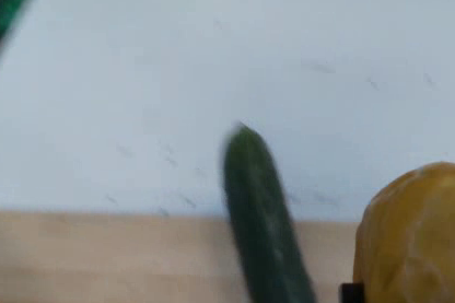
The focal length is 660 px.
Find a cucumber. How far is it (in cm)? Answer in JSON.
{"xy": [266, 242], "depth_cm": 41.3}
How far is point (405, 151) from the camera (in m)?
0.477
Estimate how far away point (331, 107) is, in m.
0.508
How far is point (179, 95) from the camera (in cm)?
53.9
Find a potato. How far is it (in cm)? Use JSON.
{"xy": [450, 287], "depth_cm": 15.1}
